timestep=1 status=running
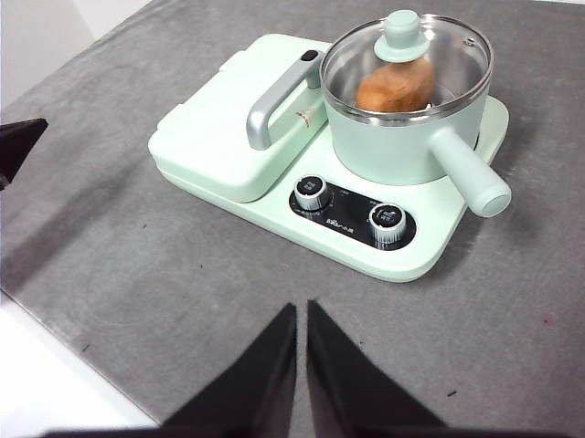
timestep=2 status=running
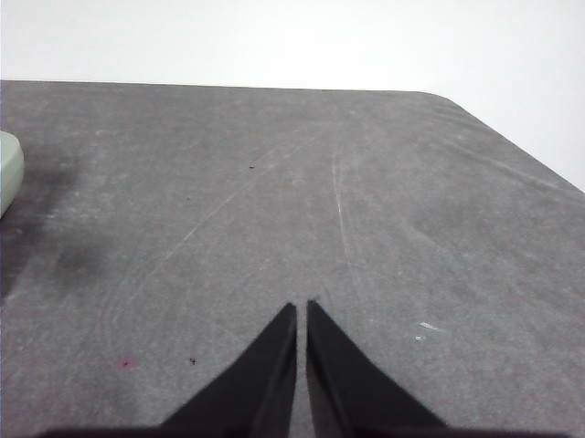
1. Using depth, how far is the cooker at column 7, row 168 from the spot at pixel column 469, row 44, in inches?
Approx. 26.9 in
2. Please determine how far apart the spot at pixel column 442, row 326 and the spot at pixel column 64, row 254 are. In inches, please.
Approx. 10.9 in
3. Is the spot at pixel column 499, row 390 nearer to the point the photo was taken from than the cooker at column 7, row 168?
Yes
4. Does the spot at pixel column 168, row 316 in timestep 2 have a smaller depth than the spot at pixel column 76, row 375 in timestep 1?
Yes
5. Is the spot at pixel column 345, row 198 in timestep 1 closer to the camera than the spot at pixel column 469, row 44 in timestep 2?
Yes
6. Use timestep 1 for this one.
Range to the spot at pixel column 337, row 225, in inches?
Approx. 15.8 in
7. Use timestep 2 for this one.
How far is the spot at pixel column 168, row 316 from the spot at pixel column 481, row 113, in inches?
Approx. 27.2 in
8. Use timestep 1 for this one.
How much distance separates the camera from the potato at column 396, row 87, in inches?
Approx. 15.0 in
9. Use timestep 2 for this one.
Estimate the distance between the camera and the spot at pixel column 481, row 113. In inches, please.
Approx. 29.8 in
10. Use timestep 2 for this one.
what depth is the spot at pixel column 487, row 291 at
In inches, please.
Approx. 12.5 in
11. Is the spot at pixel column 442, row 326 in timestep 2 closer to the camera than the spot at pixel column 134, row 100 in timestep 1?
Yes
